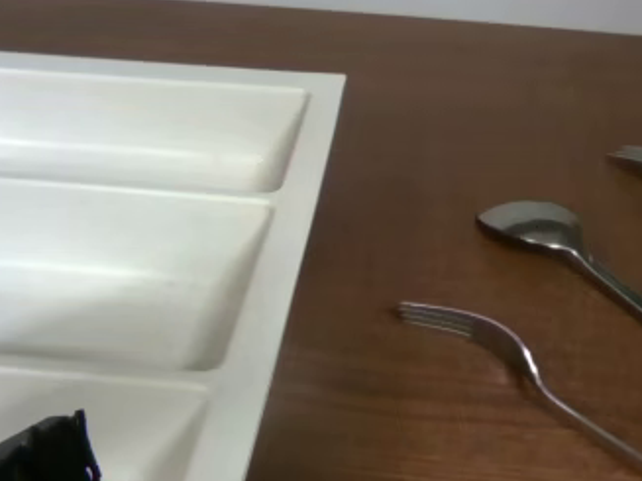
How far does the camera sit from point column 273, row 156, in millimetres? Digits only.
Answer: 395
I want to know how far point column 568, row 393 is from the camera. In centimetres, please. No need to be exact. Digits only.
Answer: 27
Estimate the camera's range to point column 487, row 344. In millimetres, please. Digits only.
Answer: 296
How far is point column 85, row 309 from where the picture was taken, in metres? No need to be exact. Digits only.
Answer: 0.32
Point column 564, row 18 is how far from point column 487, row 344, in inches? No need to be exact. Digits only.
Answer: 15
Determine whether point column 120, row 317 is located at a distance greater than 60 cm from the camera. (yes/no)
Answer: No.
